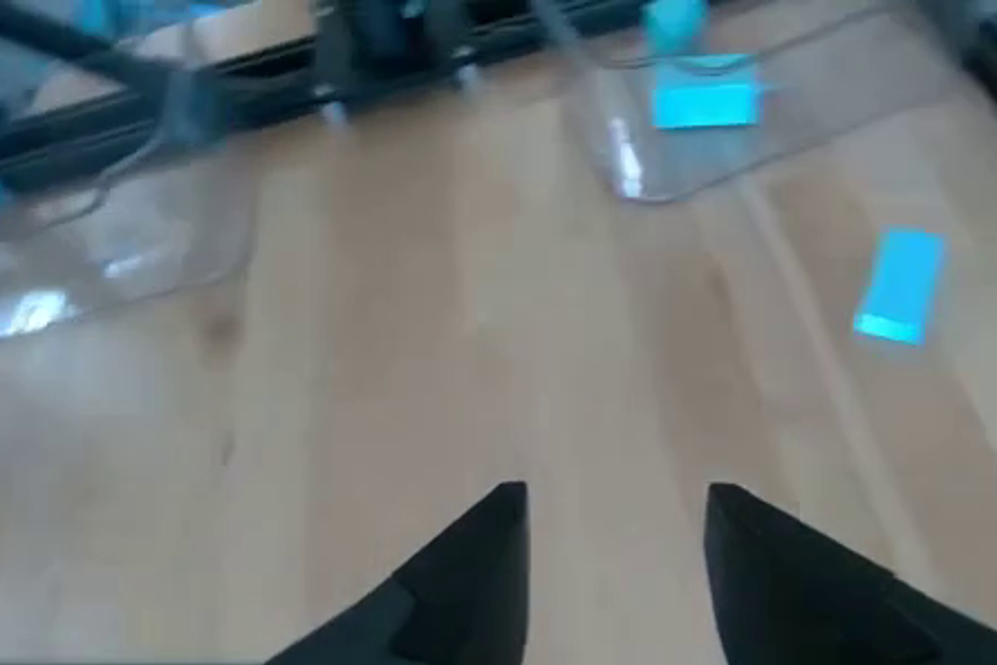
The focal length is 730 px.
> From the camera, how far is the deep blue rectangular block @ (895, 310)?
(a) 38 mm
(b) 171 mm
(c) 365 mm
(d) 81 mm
(c) 365 mm
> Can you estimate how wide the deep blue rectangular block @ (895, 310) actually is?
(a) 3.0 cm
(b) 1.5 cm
(a) 3.0 cm
